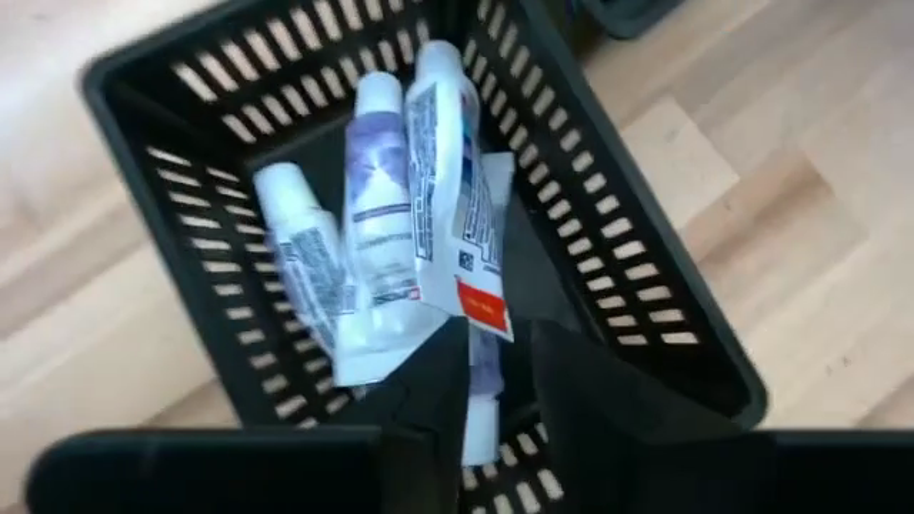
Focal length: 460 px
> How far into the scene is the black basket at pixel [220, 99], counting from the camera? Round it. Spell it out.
fourteen centimetres
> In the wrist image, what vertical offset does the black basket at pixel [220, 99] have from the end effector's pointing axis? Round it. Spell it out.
five centimetres up
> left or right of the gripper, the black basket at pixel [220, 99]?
left
